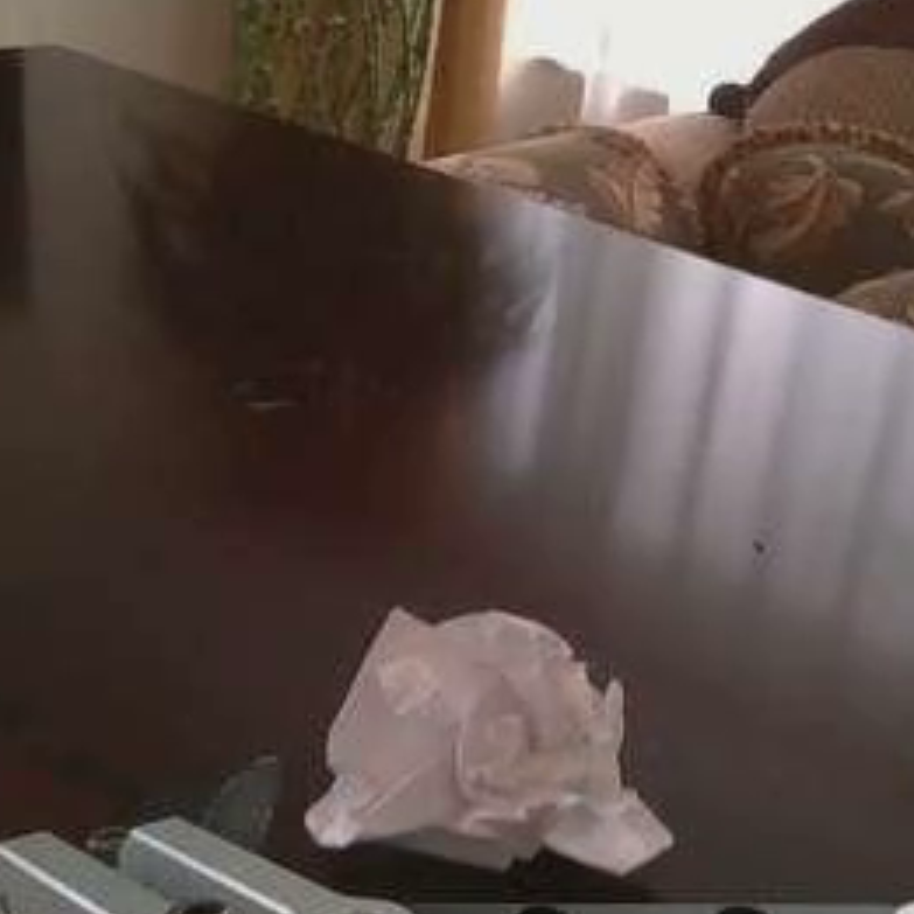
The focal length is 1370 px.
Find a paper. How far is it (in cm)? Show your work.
Location: (481, 737)
Edge pixels: (484, 867), (513, 613)
Size in pixels = √((513 − 484)² + (867 − 613)²) = 256 px
Physical size ≈ 4.4 cm
Distance = focal length × physical size ÷ size in pixels = 1370 × 4.4 ÷ 256 = 23.5 cm
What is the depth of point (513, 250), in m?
0.543
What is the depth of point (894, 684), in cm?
30.1
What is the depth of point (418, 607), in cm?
30.6
